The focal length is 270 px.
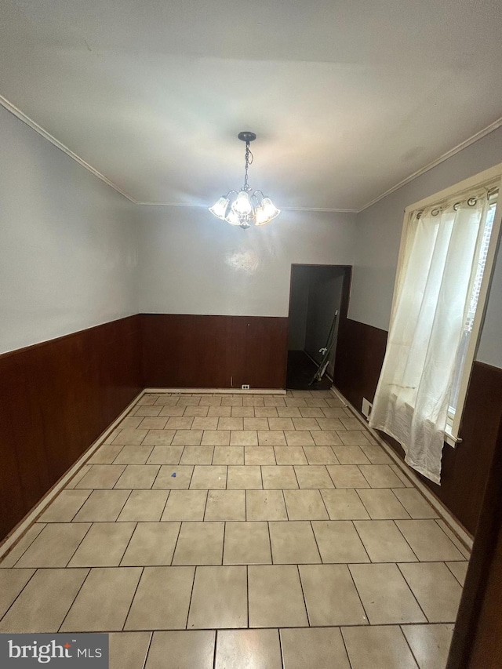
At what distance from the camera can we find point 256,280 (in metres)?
3.70

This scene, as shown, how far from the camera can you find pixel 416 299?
222 cm

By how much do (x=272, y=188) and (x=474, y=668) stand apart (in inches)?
128

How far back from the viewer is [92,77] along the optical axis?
133cm

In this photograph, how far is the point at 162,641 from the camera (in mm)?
1206

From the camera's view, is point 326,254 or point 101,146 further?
point 326,254

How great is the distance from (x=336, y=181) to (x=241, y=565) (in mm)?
3072

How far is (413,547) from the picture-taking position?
5.57 ft

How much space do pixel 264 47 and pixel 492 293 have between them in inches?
66.9

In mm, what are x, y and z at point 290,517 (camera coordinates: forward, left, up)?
(1873, -270, -1247)

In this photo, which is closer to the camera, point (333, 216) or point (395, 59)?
point (395, 59)

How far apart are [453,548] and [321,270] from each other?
13.7 ft

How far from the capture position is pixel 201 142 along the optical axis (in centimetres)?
192

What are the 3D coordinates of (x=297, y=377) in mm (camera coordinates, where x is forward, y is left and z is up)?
(4691, -798, -738)

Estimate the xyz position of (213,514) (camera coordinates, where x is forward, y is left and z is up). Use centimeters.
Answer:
(188, 25, -123)

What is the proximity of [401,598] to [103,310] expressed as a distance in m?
3.07

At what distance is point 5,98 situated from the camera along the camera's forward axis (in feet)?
4.87

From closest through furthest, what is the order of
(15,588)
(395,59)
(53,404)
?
(395,59)
(15,588)
(53,404)

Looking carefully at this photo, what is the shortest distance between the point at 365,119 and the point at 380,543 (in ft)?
8.36

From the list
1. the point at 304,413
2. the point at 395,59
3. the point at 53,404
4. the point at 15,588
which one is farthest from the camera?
the point at 304,413

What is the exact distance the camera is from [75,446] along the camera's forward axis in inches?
89.1

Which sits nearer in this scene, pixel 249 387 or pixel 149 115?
pixel 149 115

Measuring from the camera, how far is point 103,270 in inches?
106
